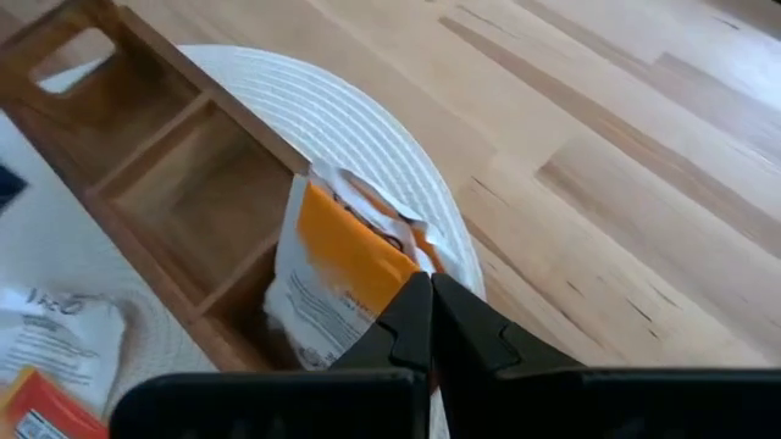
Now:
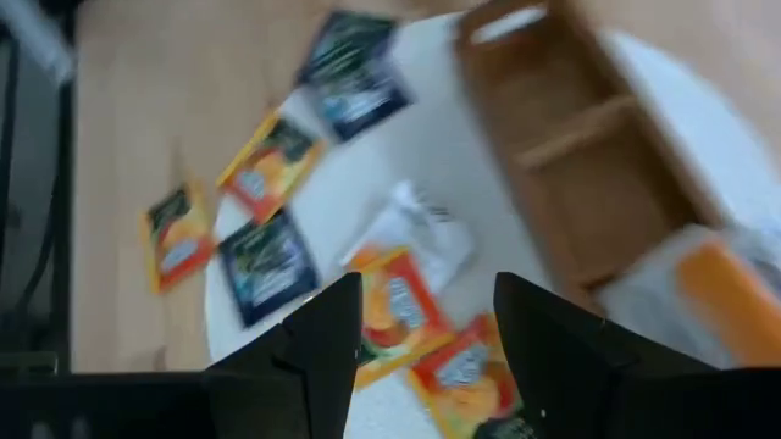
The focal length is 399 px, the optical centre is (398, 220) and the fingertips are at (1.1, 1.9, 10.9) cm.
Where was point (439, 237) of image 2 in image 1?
[76, 332]
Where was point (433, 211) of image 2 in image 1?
[64, 304]
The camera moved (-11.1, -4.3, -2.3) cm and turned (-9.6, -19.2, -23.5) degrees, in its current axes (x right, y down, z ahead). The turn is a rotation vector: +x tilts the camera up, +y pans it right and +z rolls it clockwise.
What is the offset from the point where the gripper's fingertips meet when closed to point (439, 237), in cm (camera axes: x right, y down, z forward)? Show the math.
Match in image 1: (76, 332)
Lens distortion: small
Without the rotation = (76, 332) rotated by (9.6, 19.2, 23.5) degrees = (252, 163)
Parallax in x = 252 − 439 = -187 px
Pixels from centre = 252 − 398 = -146 px
Depth = (focal length × move right − pixels from centre × move ahead) ÷ parallax = (399 × (-11.1) − (-146) × (-2.3)) ÷ (-187) = (-4428.9 − 335.8) ÷ (-187) = -4764.7 ÷ (-187) = 25.5 cm
Right of the camera = (x − centre x) × depth ÷ focal length = (439 − 398) × 25.5 ÷ 399 = 2.6 cm
Down from the camera = (y − centre y) × depth ÷ focal length = (237 − 220) × 25.5 ÷ 399 = 1.1 cm
From the fingertips = (right, down, depth) − fingertips = (2.6, 1.1, 25.5) − (1.1, 1.9, 10.9) = (1.5, -0.8, 14.6) cm
Between the fingers? no
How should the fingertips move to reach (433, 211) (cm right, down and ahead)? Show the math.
Match in image 1: (64, 304)
Lens distortion: small
Without the rotation = (64, 304) rotated by (9.6, 19.2, 23.5) degrees = (251, 138)
Parallax in x = 251 − 433 = -182 px
Pixels from centre = 251 − 398 = -147 px
Depth = (focal length × move right − pixels from centre × move ahead) ÷ parallax = (399 × (-11.1) − (-147) × (-2.3)) ÷ (-182) = (-4428.9 − 338.1) ÷ (-182) = -4767 ÷ (-182) = 26.2 cm
Right of the camera = (x − centre x) × depth ÷ focal length = (433 − 398) × 26.2 ÷ 399 = 2.3 cm
Down from the camera = (y − centre y) × depth ÷ focal length = (211 − 220) × 26.2 ÷ 399 = -0.6 cm
From the fingertips = (right, down, depth) − fingertips = (2.3, -0.6, 26.2) − (1.1, 1.9, 10.9) = (1.2, -2.5, 15.3) cm
Between the fingers? no
